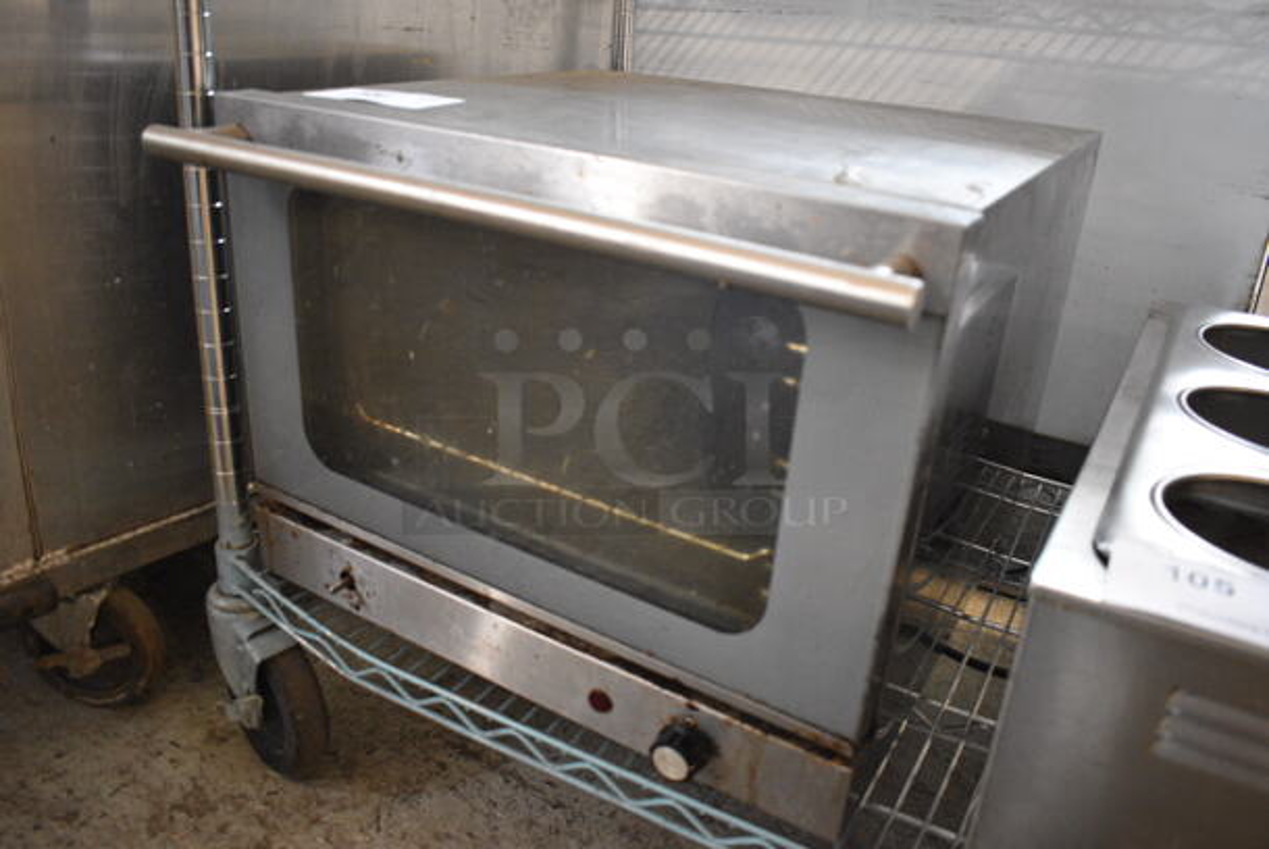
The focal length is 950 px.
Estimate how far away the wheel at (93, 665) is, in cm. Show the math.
Opposite edges: (26, 646), (167, 646)
Actual size ≈ 13.1 cm
Size in pixels = 167 − 26 = 141 px
Depth = focal length × actual size ÷ size in pixels = 950 × 13.1 ÷ 141 = 88.3 cm
